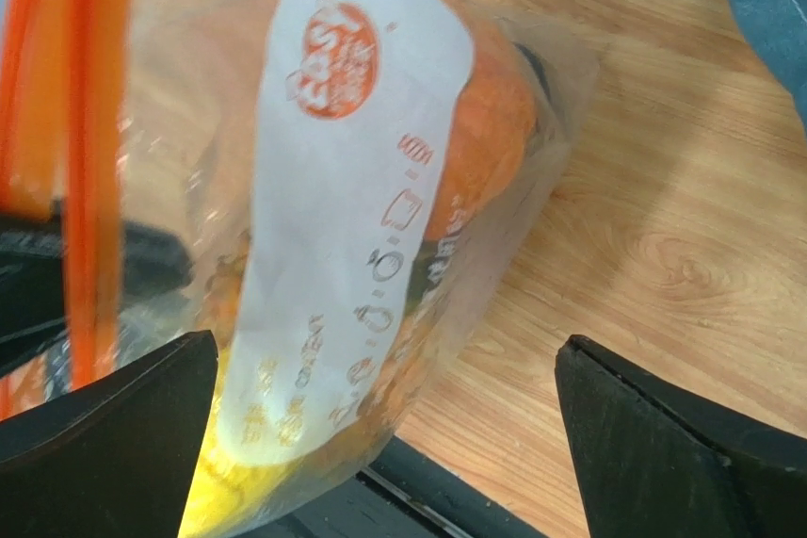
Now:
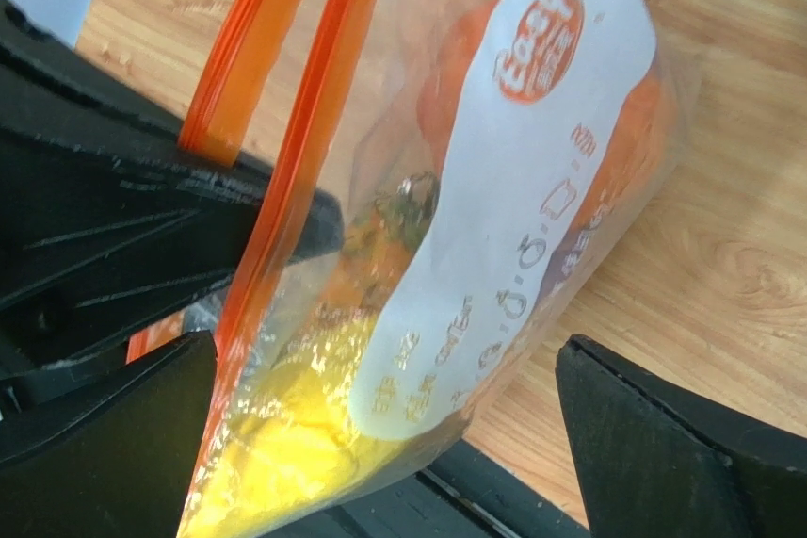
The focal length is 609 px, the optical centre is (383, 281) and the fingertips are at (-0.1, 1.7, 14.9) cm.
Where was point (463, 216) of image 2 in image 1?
[290, 238]
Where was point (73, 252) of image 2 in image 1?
out of view
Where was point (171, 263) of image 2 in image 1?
[9, 318]
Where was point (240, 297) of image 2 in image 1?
[84, 342]
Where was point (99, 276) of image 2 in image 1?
out of view
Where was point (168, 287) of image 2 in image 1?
[11, 341]
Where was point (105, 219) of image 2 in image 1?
out of view
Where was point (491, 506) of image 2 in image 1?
[442, 507]
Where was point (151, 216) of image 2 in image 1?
out of view
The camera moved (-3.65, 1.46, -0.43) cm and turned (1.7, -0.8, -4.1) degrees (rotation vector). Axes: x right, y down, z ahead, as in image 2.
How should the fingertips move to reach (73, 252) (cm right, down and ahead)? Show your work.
Same point in image 1: out of view, so can't triangulate
Depth ~ 13.2 cm
Right of the camera = (x - centre x) * depth / focal length = (73 - 383) * 13.2 / 609 = -6.7 cm
Down from the camera = (y - centre y) * depth / focal length = (252 - 281) * 13.2 / 609 = -0.6 cm
From the fingertips = (right, down, depth) - fingertips = (-6.7, -0.6, 13.2) - (-0.1, 1.7, 14.9) = (-6.6, -2.3, -1.7) cm
Between the fingers? no
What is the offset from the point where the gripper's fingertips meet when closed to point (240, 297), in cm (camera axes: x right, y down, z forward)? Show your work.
Same point in image 1: (84, 342)
Lens distortion: small
Corrected for the turn = (84, 342) rotated by (-1.7, 0.8, 4.1) degrees = (89, 339)
Shift in x = 89 - 240 = -151 px
Pixels from centre = 89 - 383 = -294 px
Depth = (focal length * move right - pixels from centre * move ahead) / shift = (609 * (-3.65) - (-294) * (-0.43)) / (-151) = (-2222.85 - 126.42) / (-151) = -2349.27 / (-151) = 15.6 cm
Right of the camera = (x - centre x) * depth / focal length = (240 - 383) * 15.6 / 609 = -3.7 cm
Down from the camera = (y - centre y) * depth / focal length = (297 - 281) * 15.6 / 609 = 0.4 cm
From the fingertips = (right, down, depth) - fingertips = (-3.7, 0.4, 15.6) - (-0.1, 1.7, 14.9) = (-3.6, -1.3, 0.7) cm
Between the fingers? maybe
